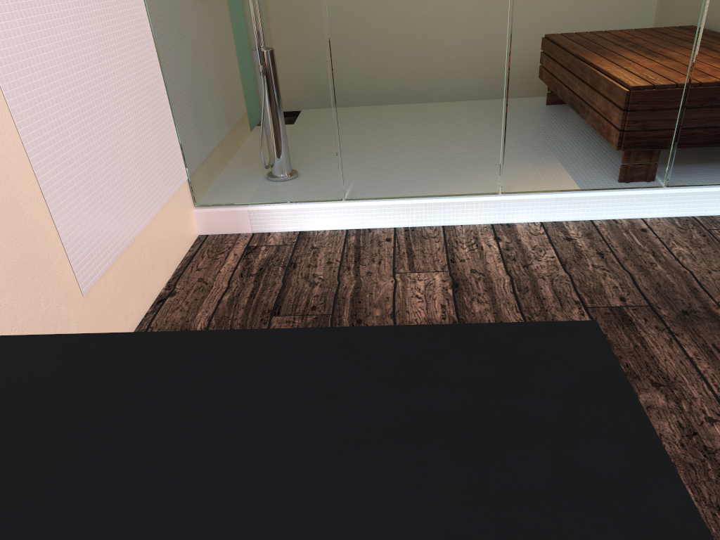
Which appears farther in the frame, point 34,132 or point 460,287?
point 460,287

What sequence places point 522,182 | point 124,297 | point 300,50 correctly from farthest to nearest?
point 522,182
point 300,50
point 124,297

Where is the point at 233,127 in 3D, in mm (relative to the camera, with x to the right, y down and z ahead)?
(-525, -695, 2589)

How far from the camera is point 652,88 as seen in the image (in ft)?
7.96

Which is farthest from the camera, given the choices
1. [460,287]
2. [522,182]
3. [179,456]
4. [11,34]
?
[522,182]

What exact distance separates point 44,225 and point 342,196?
1.42 meters

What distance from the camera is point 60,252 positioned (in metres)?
1.70

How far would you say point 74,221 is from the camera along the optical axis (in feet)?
5.82

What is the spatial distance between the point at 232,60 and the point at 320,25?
0.38 meters

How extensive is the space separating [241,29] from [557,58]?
1218 millimetres

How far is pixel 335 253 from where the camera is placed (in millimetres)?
2578

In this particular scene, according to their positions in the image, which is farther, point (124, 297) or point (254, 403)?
point (124, 297)

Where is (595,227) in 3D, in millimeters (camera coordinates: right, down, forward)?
(997, -286, 2642)

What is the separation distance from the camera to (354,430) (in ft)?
1.55

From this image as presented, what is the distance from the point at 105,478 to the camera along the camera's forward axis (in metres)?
0.45

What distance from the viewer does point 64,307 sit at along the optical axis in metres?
1.71

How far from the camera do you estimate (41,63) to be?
1.66m

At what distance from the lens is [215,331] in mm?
605

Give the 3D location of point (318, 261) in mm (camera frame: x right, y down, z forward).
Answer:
(-166, -133, 2518)

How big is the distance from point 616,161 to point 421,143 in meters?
0.82

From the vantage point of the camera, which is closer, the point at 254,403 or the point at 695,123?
the point at 254,403

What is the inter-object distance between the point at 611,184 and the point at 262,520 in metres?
2.58

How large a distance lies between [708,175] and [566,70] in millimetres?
777
